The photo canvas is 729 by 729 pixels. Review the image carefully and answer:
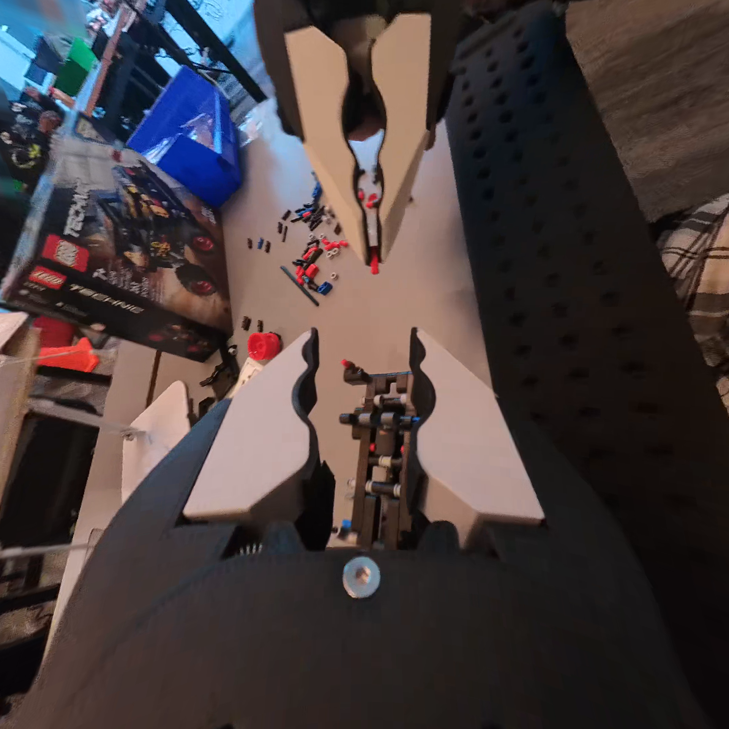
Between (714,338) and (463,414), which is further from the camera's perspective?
(714,338)

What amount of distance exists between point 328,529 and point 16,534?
55.37 inches

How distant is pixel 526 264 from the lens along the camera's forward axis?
20.5 centimetres

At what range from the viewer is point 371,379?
21.7 cm

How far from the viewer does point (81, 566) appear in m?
0.456

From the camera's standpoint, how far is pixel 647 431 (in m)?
0.151

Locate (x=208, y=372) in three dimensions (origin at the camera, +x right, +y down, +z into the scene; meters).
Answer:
(-0.211, 0.011, 0.413)

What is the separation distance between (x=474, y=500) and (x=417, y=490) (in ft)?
0.043

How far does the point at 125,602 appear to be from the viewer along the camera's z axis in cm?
5.0

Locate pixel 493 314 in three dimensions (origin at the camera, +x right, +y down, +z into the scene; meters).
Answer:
(0.088, -0.034, 0.210)

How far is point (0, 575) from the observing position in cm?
222.2

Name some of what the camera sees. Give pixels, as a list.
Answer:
- blue bin (189, 138)

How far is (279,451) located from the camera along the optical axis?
75 millimetres

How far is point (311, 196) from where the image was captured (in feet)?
1.284

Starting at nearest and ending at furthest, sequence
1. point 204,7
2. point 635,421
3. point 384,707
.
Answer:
point 384,707
point 635,421
point 204,7

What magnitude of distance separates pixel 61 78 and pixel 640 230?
333.9 centimetres

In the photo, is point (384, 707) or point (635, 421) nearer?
point (384, 707)

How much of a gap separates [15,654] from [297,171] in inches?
88.08
